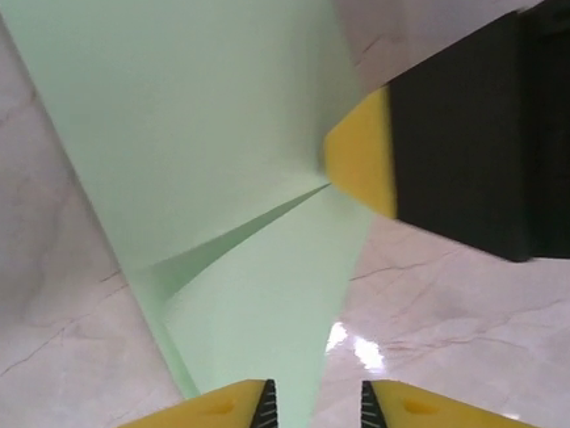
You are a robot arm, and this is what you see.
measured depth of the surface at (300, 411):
171 millimetres
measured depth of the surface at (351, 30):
175 millimetres
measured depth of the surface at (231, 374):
161 millimetres
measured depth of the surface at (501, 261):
207 millimetres
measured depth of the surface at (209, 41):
154 millimetres
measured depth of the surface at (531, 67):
116 millimetres
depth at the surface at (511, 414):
213 millimetres
